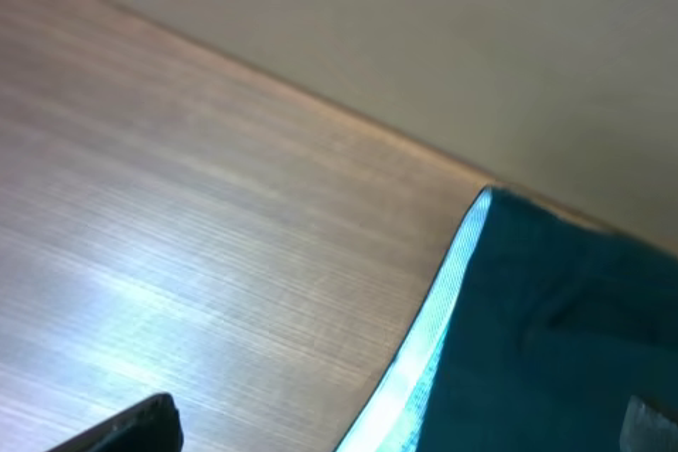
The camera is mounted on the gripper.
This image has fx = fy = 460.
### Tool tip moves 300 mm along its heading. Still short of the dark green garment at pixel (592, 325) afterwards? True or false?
false

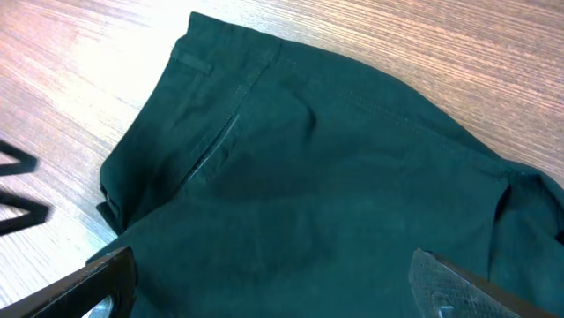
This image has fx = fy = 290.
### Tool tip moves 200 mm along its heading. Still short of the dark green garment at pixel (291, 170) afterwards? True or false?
false

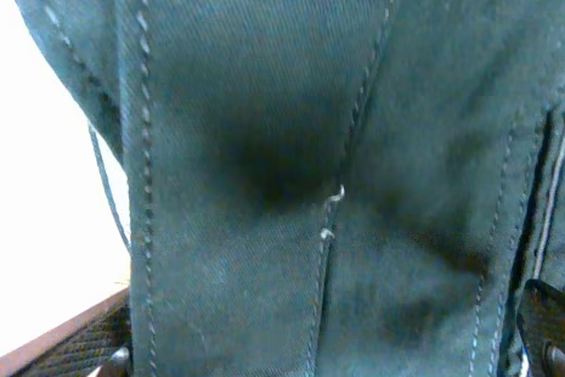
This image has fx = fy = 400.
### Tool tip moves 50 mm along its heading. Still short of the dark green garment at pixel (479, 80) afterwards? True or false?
false

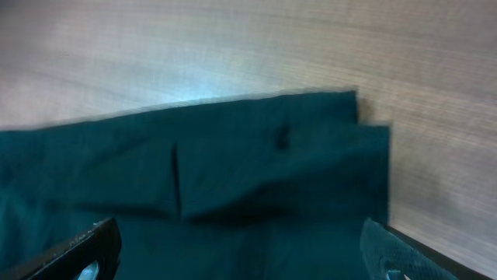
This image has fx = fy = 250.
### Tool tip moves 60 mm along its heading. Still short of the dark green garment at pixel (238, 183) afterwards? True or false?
true

